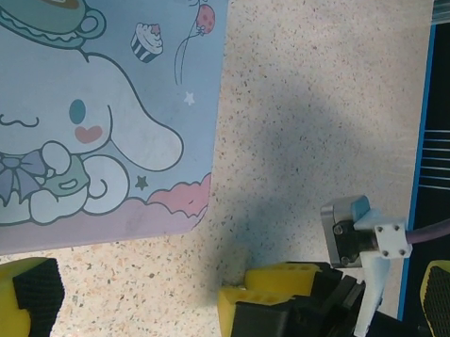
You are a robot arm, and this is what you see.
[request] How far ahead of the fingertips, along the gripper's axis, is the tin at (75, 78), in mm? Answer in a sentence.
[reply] For the fingertips to be even with the tin at (75, 78), the arm must advance 50 millimeters.
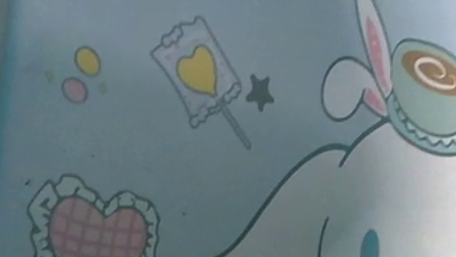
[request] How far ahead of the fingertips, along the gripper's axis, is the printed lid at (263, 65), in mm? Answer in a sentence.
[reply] For the fingertips to be even with the printed lid at (263, 65), the arm must advance 18 millimeters.
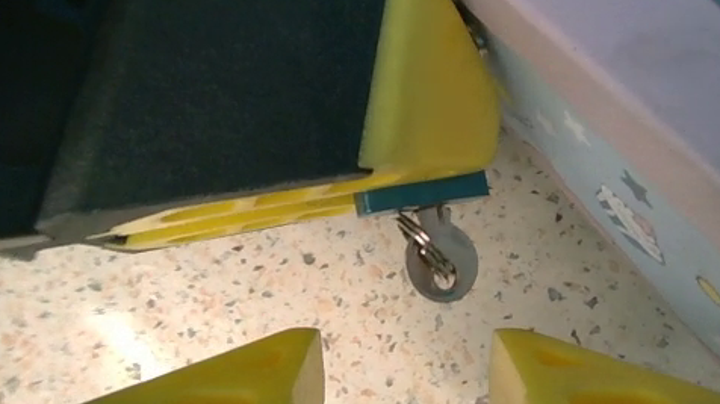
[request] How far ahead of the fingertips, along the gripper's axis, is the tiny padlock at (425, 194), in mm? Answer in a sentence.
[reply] For the fingertips to be even with the tiny padlock at (425, 194), the arm must advance 17 millimeters.
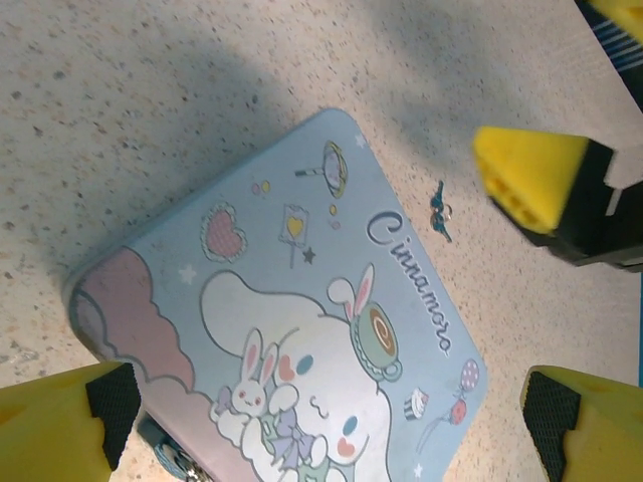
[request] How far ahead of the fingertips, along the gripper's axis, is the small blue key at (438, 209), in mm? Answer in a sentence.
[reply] For the fingertips to be even with the small blue key at (438, 209), the arm must advance 233 millimeters.
